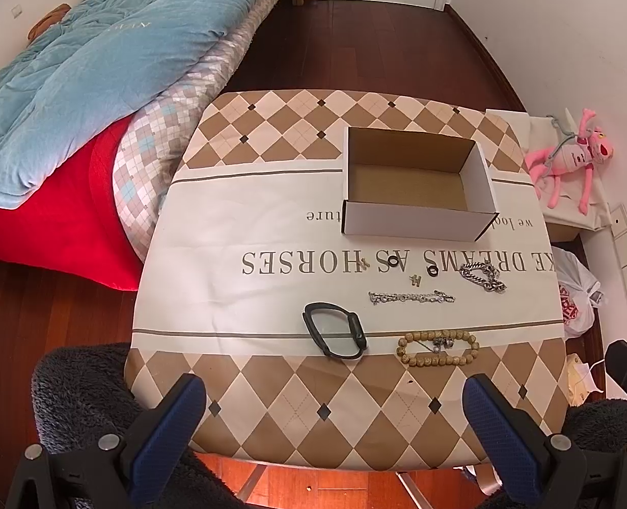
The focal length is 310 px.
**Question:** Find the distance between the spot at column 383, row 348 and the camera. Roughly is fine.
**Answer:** 32 cm

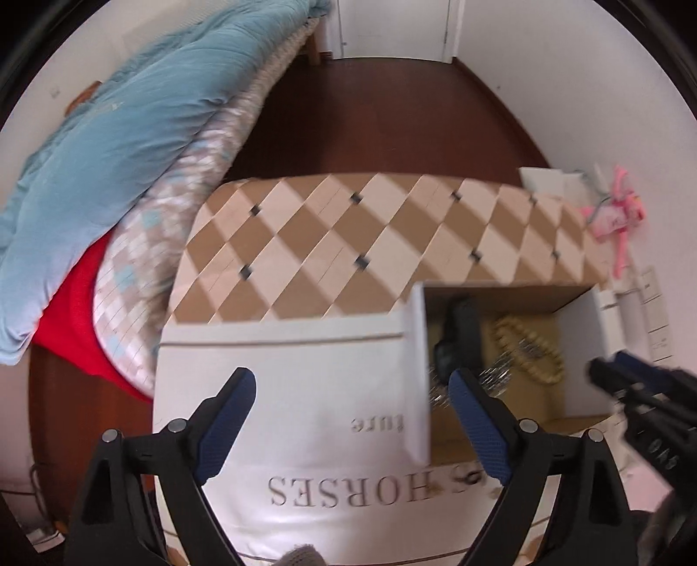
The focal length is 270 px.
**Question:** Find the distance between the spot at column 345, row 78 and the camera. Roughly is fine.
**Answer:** 129 cm

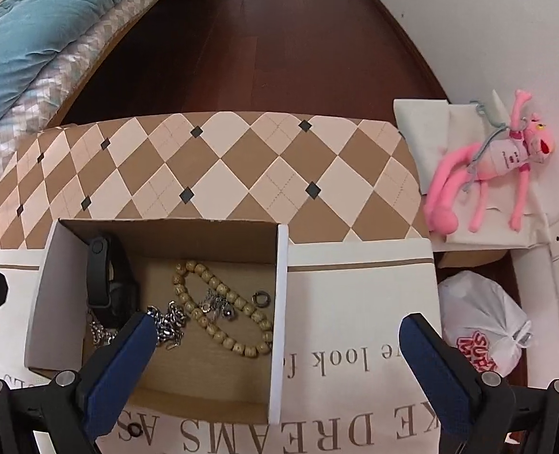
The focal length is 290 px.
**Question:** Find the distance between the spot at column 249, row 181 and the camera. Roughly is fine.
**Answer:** 28 cm

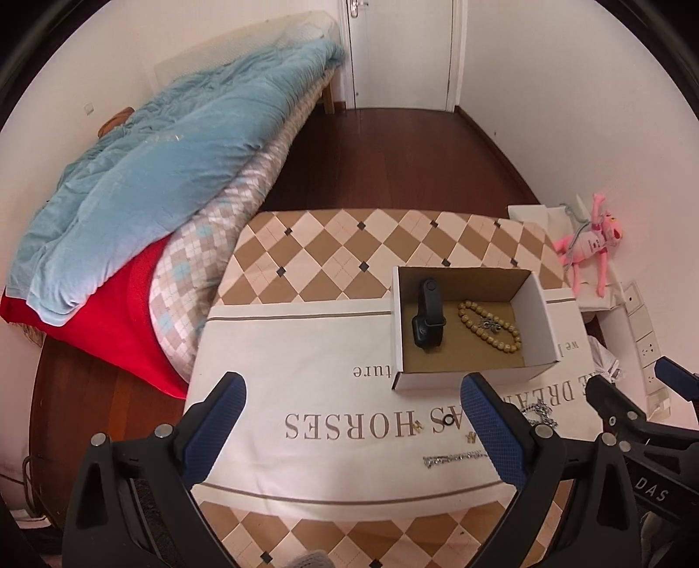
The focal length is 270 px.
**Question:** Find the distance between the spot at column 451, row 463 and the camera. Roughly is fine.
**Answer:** 24 cm

